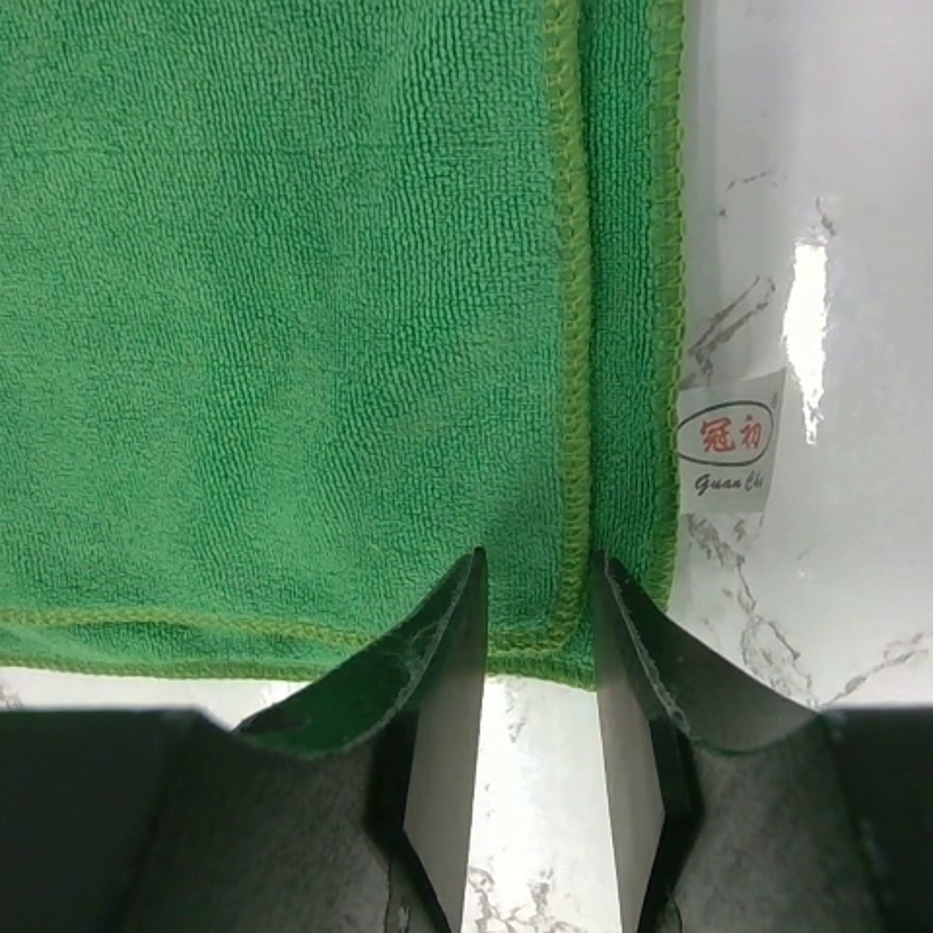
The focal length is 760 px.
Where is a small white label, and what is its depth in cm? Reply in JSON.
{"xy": [729, 422], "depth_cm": 14.2}
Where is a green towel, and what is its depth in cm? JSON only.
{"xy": [306, 280], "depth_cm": 13.7}
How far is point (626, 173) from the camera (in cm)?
12.3
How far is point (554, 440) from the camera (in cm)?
14.2
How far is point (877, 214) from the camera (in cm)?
12.3
